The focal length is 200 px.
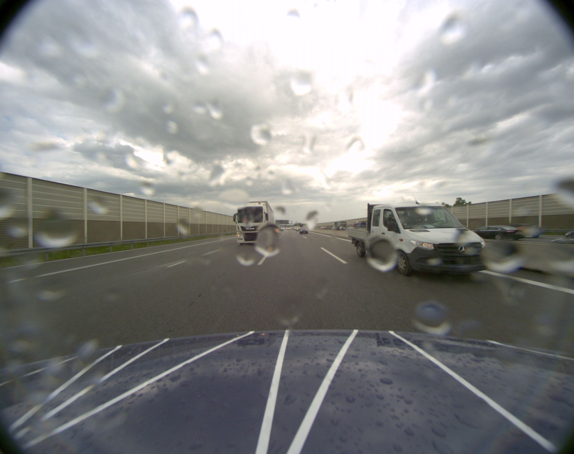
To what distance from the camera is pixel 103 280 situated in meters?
6.86

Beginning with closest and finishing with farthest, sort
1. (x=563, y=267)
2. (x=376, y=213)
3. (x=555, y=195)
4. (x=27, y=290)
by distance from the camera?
(x=563, y=267) < (x=27, y=290) < (x=376, y=213) < (x=555, y=195)

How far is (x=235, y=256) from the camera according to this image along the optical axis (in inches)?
461

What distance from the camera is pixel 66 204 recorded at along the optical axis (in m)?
17.4

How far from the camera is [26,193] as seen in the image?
48.3 feet

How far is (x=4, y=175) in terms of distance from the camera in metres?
13.6

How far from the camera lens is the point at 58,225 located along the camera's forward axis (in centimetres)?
1664

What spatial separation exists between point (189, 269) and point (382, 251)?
7858 mm

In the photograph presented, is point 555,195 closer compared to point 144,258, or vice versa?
point 144,258

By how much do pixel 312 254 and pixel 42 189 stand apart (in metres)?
21.4

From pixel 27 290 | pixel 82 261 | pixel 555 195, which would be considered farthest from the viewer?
pixel 555 195

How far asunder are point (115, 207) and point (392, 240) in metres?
27.4

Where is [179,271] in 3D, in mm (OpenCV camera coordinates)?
(-4296, 1666, 7948)

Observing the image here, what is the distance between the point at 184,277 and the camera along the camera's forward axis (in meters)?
7.03

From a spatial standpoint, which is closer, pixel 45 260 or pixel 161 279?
pixel 161 279

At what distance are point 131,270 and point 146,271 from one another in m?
0.71

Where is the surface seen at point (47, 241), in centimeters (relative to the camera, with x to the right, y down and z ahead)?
(-1899, 98, 1590)

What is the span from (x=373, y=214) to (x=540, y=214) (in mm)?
39792

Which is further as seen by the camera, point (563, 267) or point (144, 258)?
point (144, 258)

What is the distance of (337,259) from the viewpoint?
31.9ft

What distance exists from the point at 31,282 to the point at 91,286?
2898mm

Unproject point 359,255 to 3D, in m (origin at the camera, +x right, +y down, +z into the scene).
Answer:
(3.71, 1.39, 10.54)

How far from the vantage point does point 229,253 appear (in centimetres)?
1347
